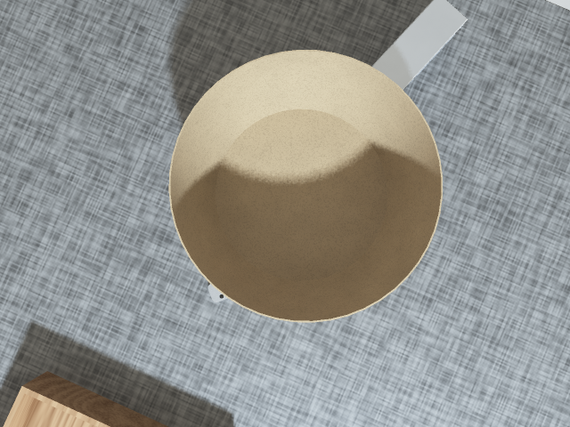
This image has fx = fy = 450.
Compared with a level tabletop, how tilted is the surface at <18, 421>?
90 degrees

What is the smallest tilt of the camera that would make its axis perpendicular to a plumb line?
88 degrees

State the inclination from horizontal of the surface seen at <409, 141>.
79 degrees

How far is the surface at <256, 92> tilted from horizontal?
76 degrees

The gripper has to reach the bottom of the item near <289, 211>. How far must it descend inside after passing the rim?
91 millimetres

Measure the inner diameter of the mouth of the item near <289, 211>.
202 millimetres

